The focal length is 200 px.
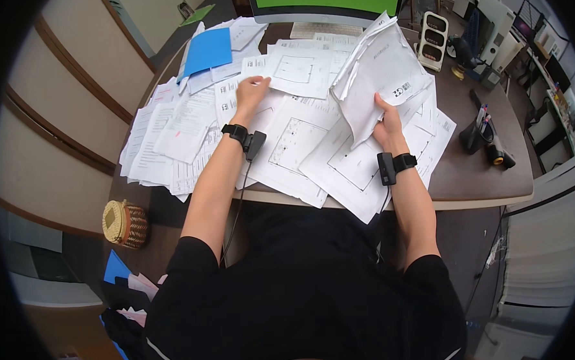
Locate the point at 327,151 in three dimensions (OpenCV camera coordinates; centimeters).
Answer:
(9.4, -6.8, 46.0)

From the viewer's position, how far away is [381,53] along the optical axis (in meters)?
0.340

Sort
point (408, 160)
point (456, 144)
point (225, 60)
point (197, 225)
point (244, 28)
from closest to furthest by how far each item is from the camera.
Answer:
1. point (197, 225)
2. point (408, 160)
3. point (456, 144)
4. point (225, 60)
5. point (244, 28)

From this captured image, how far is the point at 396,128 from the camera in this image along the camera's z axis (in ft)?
1.257

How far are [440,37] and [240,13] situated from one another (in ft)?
6.716

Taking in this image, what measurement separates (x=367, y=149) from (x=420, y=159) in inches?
5.99

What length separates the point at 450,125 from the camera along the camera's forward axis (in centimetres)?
42.9

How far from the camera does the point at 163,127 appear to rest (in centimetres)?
53.5

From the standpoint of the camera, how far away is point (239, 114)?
41.6 cm

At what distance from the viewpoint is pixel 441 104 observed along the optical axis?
45.2cm

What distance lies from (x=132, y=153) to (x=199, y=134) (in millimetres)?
288

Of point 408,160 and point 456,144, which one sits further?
point 456,144

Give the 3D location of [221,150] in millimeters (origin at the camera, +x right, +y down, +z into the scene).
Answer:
(-133, -58, 379)

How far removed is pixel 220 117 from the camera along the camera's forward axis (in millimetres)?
526

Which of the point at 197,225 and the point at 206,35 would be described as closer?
the point at 197,225

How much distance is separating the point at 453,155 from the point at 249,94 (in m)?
0.582

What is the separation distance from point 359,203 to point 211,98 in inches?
20.49

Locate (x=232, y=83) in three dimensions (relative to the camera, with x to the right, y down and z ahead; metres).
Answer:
(-0.175, -0.301, 0.555)

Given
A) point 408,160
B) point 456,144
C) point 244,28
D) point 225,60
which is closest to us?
point 408,160

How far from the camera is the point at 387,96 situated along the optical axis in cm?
39.8

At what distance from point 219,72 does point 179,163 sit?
13.20 inches

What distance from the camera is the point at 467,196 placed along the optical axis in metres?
0.403
